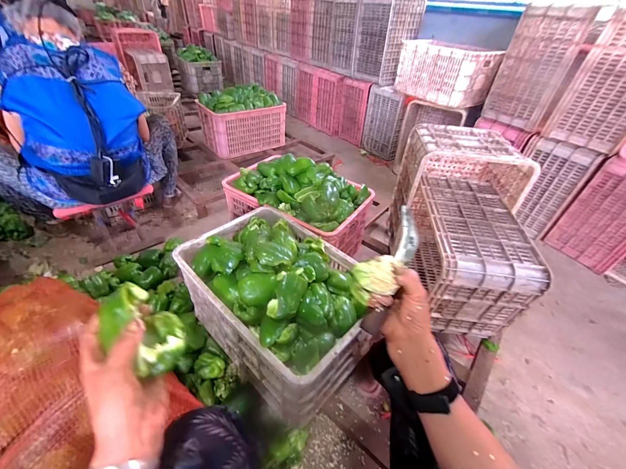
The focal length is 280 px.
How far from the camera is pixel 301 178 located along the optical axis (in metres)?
0.983

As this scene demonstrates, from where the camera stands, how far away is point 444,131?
1.013 metres

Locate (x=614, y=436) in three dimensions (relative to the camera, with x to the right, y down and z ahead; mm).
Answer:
(833, 560, 766)

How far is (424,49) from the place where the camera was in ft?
4.851

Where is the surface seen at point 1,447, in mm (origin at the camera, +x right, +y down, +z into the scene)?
(-582, 399, 517)

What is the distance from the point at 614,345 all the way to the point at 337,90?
6.660 ft

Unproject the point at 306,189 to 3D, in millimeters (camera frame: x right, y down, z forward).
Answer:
(-23, -158, 974)

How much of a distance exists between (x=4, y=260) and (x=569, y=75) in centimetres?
260.0

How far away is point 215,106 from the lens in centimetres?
169.3

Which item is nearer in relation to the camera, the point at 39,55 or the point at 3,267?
the point at 39,55

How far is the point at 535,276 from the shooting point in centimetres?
71.3

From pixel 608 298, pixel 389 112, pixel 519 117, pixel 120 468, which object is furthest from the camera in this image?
pixel 389 112

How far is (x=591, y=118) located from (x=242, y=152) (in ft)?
5.617

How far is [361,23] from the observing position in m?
1.725

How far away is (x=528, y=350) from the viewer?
944 mm

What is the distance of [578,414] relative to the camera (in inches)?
31.85

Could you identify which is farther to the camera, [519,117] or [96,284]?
[519,117]

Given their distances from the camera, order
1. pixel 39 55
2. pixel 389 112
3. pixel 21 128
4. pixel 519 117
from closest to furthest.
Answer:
pixel 39 55
pixel 21 128
pixel 519 117
pixel 389 112

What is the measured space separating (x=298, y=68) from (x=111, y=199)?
1882mm

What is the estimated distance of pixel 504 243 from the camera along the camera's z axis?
0.792 meters

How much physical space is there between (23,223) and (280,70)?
216.0 centimetres

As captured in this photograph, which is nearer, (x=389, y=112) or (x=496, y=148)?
(x=496, y=148)

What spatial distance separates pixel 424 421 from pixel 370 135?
6.225ft
